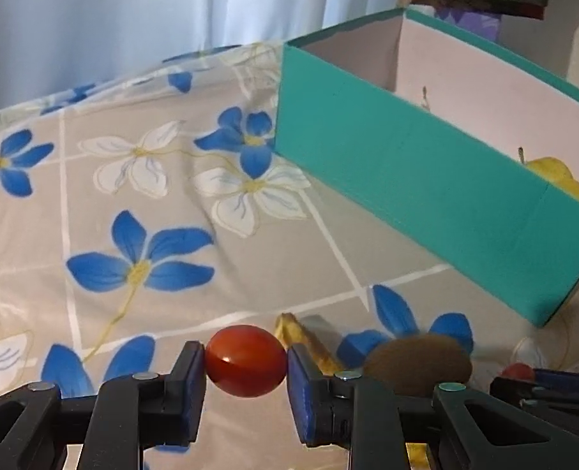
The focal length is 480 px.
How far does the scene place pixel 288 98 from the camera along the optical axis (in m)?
0.392

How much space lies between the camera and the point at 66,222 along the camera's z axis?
353 millimetres

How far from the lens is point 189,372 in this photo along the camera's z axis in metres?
0.112

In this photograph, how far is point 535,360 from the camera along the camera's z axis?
0.303 metres

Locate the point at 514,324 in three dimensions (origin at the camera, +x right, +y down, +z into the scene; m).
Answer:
(0.170, 0.066, 0.326)

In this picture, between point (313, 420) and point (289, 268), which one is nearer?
point (313, 420)

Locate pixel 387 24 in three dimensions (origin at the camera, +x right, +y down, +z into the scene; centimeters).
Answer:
(11.0, -22.6, 47.4)

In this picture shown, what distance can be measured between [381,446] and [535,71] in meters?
0.459

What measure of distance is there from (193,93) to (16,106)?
214 millimetres

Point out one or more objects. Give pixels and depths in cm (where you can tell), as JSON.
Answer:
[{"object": "yellow pear", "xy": [554, 175]}, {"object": "red tomato", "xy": [244, 361], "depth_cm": 12.8}]

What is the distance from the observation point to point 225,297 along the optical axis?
0.319 metres

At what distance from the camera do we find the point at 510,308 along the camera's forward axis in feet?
1.106

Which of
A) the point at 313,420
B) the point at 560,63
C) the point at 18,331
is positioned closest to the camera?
the point at 313,420

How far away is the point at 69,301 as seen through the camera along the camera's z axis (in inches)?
11.90

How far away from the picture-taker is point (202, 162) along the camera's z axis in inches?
16.44

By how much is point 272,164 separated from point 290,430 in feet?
0.795

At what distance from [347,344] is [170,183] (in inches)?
7.90

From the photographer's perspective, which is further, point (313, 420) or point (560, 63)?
point (560, 63)
